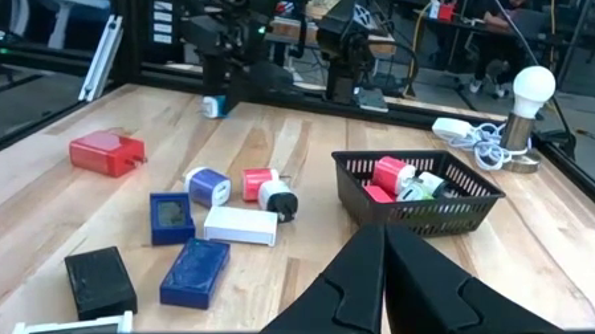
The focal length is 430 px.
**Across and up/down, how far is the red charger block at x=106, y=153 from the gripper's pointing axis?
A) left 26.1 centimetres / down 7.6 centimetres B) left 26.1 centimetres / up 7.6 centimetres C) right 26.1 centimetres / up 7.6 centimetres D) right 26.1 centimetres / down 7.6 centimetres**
A

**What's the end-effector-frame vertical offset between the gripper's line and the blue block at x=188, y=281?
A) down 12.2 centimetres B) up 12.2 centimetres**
A

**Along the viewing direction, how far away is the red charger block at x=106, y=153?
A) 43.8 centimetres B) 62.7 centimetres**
A

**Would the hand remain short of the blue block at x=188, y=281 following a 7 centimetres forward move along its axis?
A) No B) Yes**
B

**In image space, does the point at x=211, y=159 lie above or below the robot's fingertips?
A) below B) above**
B

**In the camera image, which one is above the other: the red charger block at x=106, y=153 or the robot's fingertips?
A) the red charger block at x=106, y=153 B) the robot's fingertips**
A

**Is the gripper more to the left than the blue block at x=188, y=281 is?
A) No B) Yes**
A

